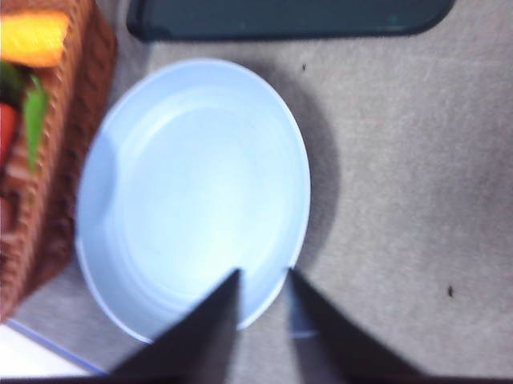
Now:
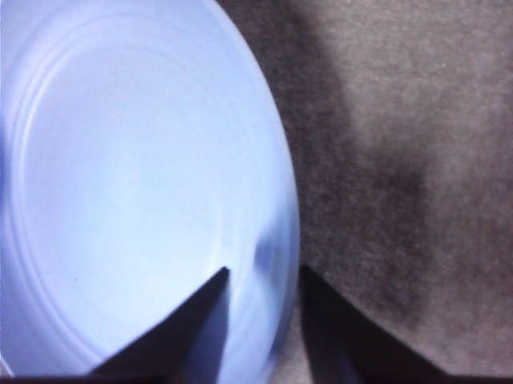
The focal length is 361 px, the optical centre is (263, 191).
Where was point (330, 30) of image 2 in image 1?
[322, 100]
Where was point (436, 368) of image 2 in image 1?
on the gripper
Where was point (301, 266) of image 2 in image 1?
on the gripper
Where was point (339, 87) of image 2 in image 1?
[327, 126]
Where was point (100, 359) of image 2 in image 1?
[178, 299]
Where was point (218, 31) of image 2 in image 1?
[265, 101]
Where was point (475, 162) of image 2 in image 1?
[392, 155]
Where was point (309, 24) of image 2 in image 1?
[311, 97]
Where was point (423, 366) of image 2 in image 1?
on the gripper
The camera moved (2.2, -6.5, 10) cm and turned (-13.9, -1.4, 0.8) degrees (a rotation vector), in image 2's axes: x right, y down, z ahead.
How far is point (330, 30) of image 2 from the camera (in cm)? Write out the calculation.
In image 1: (322, 100)
Lens distortion: small
With the camera's turn undone = (322, 100) rotated by (13.9, 1.4, -0.8) degrees = (335, -3)
Shift in y = -3 − 30 = -33 px
Pixels from centre = -3 − 191 = -194 px
Depth = (focal length × move down − pixels from centre × move ahead) ÷ shift = (361 × (-6.5) − (-194) × 10) ÷ (-33) = (-2346.5 − (-1940)) ÷ (-33) = -406.5 ÷ (-33) = 12.3 cm
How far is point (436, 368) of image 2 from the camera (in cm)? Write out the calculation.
In image 1: it moves with the camera, so can't triangulate
Depth by eye ≈ 6.9 cm
